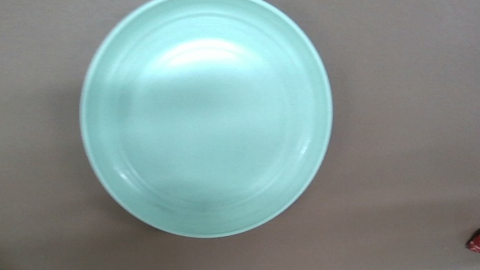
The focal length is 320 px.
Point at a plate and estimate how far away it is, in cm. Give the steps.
Pixel: (206, 107)
Opposite edges: (80, 113), (332, 113)
Span in pixels = 332 - 80 = 252 px
Real span ≈ 19.6 cm
Distance = focal length * real span / span in pixels = 320 * 19.6 / 252 = 24.9 cm
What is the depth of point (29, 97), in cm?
25.3
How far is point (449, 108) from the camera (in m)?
0.302
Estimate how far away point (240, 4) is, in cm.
22.9
